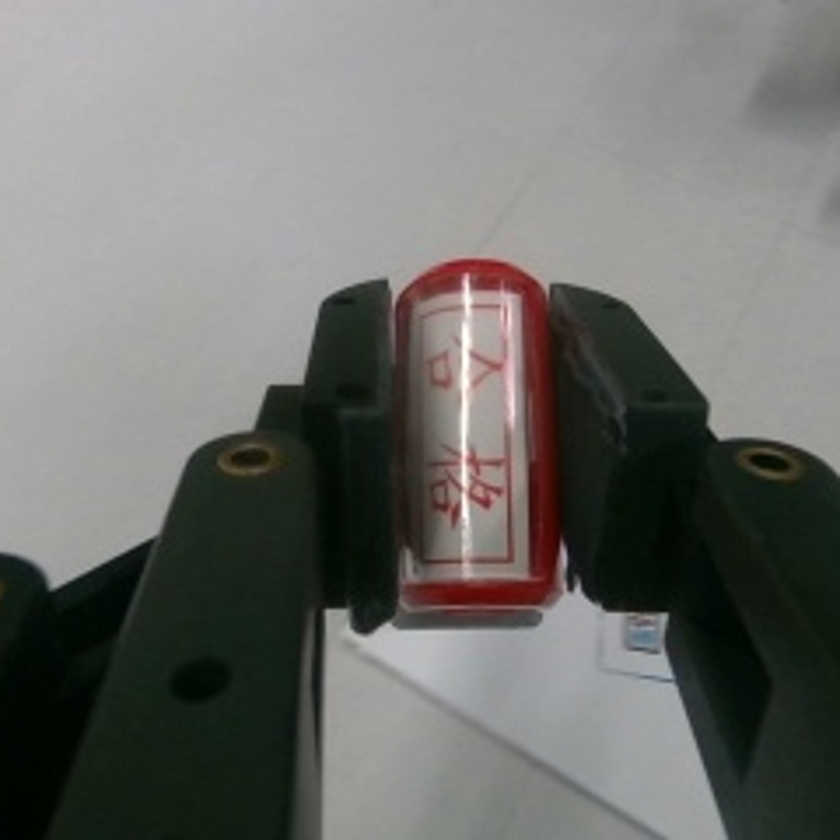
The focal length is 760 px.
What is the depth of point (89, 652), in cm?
7.2
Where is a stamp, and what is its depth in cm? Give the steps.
Position in the image: (474, 435)
Opposite edges: (472, 260), (478, 620)
Size in pixels = √((478 - 472)² + (620 - 260)²) = 360 px
Real size ≈ 5.0 cm
Depth = focal length · real size / size in pixels = 760 · 5.0 / 360 = 10.6 cm
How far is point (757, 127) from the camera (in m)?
0.310
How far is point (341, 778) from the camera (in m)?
0.189
